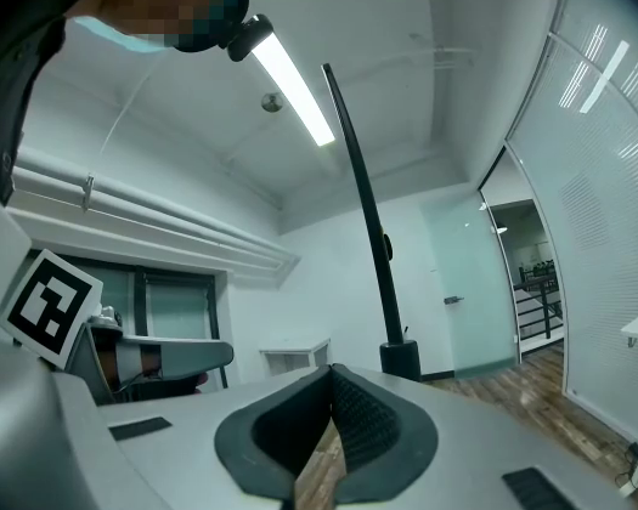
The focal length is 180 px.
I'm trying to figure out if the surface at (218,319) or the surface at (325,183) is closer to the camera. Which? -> surface at (218,319)
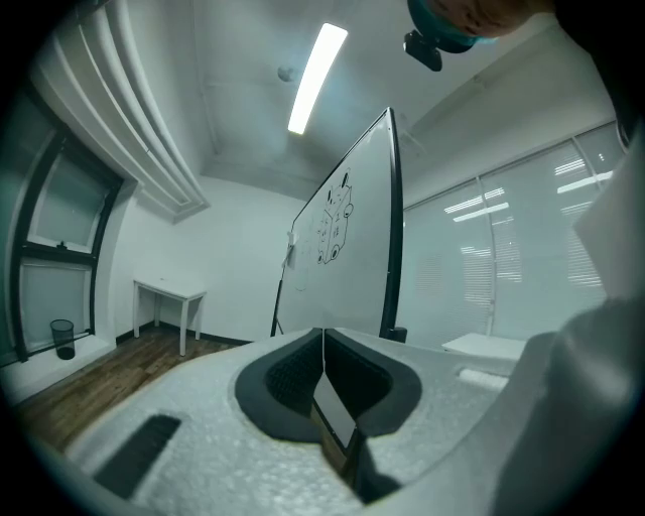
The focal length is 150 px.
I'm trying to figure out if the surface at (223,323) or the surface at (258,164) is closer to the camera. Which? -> surface at (223,323)
